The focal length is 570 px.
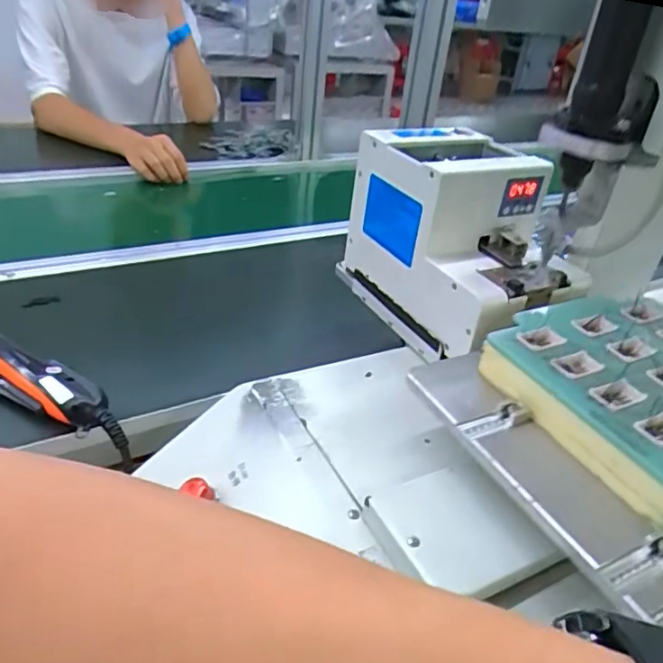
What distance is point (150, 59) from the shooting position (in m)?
1.503

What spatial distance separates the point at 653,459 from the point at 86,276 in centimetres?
66.1

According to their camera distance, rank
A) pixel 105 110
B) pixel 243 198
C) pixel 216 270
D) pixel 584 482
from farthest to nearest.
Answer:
pixel 105 110, pixel 243 198, pixel 216 270, pixel 584 482

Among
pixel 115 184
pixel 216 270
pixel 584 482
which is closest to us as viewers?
pixel 584 482

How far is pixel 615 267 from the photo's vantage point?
0.596 meters

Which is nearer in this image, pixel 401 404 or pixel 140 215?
pixel 401 404

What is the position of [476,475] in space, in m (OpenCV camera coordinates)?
(0.096, 0.095, 0.377)

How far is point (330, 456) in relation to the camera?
0.398m

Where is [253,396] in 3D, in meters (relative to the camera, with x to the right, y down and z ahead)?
(-0.061, 0.051, 0.443)

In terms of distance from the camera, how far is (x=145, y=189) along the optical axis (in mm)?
1044

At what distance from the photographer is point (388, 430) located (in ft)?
1.396

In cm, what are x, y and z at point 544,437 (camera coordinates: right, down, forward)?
(13.3, 6.6, 35.6)

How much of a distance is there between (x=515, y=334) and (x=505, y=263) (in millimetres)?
120

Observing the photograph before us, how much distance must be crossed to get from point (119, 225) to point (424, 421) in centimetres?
84.3

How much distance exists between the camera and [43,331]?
2.208 feet

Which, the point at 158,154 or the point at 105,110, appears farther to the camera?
the point at 105,110

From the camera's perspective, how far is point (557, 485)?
32.9 centimetres

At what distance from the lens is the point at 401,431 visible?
1.394 ft

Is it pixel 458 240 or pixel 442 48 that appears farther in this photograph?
pixel 442 48

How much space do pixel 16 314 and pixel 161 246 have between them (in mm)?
214

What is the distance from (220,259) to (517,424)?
0.535m

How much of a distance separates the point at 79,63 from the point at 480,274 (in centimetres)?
129.3

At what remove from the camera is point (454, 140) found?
0.546 m
